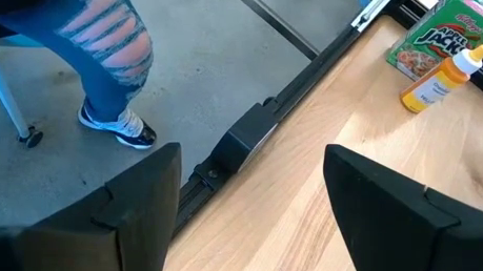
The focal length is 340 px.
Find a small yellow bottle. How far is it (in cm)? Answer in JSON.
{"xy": [438, 85], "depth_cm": 40.9}
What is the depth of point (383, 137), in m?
0.404
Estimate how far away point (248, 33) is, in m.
1.745
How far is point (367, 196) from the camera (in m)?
0.080
